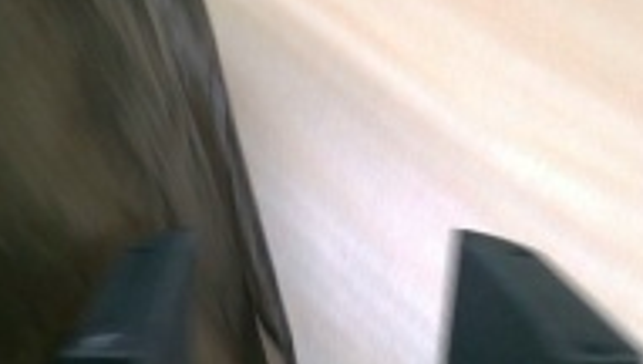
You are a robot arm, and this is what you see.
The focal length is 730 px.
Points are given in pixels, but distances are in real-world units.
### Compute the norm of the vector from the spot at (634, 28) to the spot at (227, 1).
approximately 5.3 inches

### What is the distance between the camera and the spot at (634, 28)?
approximately 9.8 inches

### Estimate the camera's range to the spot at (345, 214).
approximately 8.0 inches

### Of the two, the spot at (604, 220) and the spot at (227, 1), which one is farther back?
the spot at (227, 1)

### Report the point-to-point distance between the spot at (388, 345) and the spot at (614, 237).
approximately 2.6 inches

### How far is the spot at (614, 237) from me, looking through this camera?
approximately 7.7 inches

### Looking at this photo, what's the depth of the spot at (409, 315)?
approximately 7.2 inches

